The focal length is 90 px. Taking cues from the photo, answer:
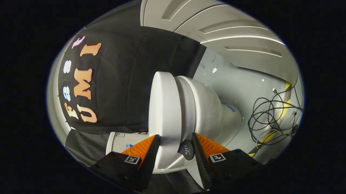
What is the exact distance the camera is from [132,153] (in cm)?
7.2

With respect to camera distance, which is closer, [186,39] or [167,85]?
[167,85]

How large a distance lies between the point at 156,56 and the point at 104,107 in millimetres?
890

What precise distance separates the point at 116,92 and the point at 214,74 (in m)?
0.915

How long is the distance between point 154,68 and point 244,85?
744 millimetres

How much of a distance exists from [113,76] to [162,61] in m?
0.507

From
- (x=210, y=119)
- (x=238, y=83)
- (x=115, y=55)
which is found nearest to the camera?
(x=210, y=119)

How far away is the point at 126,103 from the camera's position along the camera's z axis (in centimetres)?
89.4

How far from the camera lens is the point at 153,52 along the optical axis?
0.680 metres

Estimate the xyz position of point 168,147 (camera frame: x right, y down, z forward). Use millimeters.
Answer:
(-12, 88, 126)

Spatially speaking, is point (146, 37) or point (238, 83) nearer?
point (238, 83)

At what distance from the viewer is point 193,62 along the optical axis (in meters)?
0.773

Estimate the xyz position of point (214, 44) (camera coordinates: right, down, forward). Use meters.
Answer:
(0.125, -0.208, 0.210)

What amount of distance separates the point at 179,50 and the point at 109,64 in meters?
0.704

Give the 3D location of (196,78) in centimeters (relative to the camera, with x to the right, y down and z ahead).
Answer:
(16.9, -20.9, 68.6)

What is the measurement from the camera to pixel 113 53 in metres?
0.551

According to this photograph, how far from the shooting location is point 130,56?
0.632 meters

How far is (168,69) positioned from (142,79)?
288 millimetres

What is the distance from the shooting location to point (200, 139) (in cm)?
10.5

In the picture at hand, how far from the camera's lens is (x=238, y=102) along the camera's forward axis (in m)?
0.326

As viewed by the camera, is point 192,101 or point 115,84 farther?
point 115,84

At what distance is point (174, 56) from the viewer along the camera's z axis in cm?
75.2

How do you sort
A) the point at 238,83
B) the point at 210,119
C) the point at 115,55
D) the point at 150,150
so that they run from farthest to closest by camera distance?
the point at 115,55 → the point at 238,83 → the point at 210,119 → the point at 150,150
